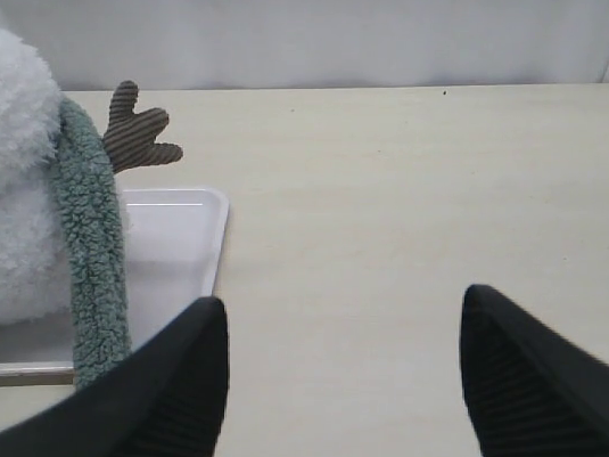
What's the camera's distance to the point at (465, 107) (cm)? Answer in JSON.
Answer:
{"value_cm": 64.3}
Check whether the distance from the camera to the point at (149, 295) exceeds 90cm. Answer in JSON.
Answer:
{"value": false}
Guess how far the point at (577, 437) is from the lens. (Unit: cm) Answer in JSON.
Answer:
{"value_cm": 6.9}
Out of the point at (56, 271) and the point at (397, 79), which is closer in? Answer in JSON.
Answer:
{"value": "point at (56, 271)"}
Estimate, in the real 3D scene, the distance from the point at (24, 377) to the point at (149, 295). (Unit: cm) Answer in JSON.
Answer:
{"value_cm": 8.9}
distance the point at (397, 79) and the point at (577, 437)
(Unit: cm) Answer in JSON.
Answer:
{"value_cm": 67.1}
